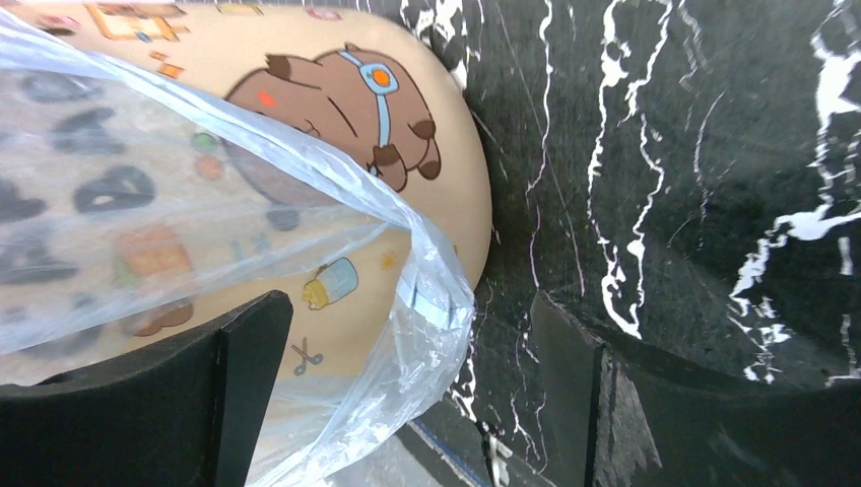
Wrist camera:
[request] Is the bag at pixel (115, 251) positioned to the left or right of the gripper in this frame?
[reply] left
